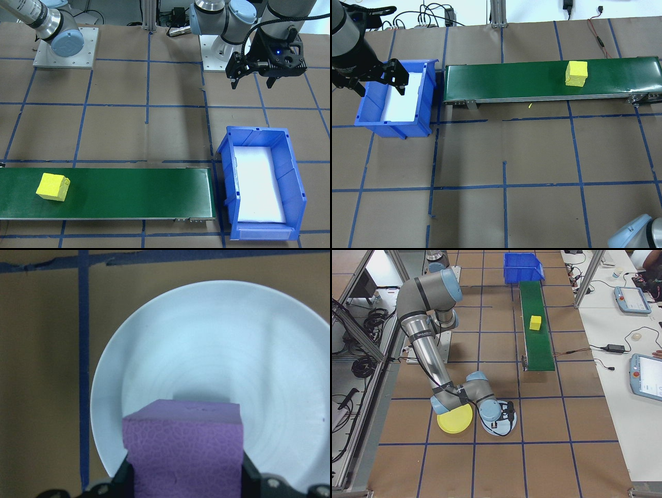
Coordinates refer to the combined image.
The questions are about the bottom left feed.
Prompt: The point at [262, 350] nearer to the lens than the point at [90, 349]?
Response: yes

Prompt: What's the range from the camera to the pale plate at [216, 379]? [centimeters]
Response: 18.9 cm, roughly.

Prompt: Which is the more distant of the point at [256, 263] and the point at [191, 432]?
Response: The point at [256, 263], I'd say.

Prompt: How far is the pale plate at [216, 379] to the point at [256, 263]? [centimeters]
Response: They're about 9.1 cm apart.

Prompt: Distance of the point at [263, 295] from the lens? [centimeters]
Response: 16.4 cm or so.

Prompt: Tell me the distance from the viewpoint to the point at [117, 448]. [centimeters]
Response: About 20.5 cm.

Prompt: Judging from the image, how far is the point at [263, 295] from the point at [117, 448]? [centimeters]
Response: ~16.6 cm

